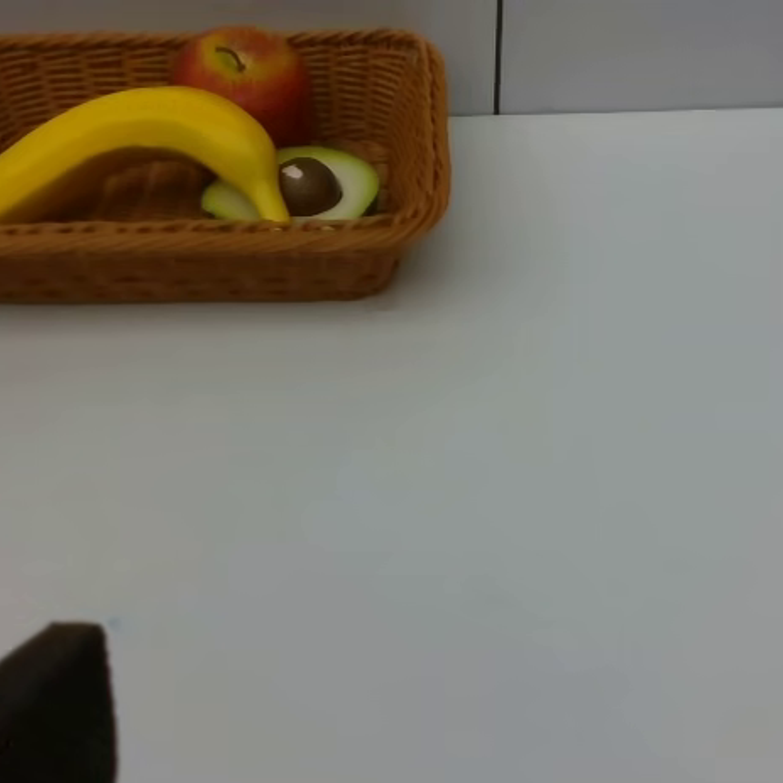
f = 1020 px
**Lining up with the banana at 125,142 — what's the left/right and up/down move for the gripper in cm? Tell me briefly.**
Roughly 15.6 cm to the left and 0.5 cm up.

**Distance between end-effector fingertips and the orange-tan basket at 173,264 in cm? Answer in a sentence.**
It's 39.3 cm.

**Question for the scene: gripper goes 24 cm ahead in its facing direction — is the banana at 125,142 still beyond it?**
Yep

